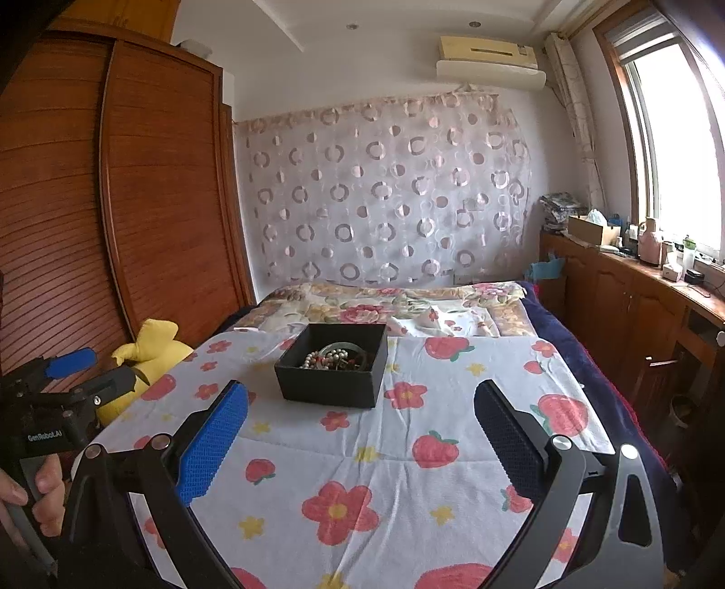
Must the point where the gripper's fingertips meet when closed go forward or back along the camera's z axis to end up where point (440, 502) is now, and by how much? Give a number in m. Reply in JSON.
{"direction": "forward", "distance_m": 0.066}

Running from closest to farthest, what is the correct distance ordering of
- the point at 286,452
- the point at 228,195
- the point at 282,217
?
the point at 286,452
the point at 228,195
the point at 282,217

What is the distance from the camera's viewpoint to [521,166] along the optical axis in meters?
1.69

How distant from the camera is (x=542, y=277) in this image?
1.56 metres

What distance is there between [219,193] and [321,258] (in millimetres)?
1143

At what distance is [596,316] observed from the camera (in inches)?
46.04

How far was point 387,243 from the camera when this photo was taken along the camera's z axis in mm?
2124

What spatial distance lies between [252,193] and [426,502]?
2.44 metres

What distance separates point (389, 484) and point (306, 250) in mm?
2166

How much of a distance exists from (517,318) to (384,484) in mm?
1031

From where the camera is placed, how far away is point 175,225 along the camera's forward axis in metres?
0.92

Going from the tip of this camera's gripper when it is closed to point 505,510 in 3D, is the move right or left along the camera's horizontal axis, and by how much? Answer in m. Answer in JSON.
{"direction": "right", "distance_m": 0.125}

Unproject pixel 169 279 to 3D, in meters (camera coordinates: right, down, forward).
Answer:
(-0.751, -0.102, 0.904)

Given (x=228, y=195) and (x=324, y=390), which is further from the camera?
(x=228, y=195)

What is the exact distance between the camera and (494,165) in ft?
5.69

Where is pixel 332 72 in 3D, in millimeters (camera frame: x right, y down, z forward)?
(-231, -1876, 1660)

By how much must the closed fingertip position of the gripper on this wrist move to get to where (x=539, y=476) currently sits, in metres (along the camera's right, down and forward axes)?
(0.047, 0.009, -0.077)

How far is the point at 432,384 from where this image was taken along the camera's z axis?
0.36 metres

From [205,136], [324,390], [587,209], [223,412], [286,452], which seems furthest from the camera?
[587,209]

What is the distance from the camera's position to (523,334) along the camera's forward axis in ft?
3.03

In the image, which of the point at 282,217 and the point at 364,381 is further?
the point at 282,217

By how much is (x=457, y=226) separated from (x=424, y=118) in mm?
875

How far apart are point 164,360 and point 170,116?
0.98 metres

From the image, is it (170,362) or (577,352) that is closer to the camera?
(170,362)

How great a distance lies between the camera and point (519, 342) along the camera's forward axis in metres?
0.42

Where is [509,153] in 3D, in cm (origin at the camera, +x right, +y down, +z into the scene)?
(112.0, -115.4, 167.2)

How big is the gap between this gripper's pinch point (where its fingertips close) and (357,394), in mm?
205
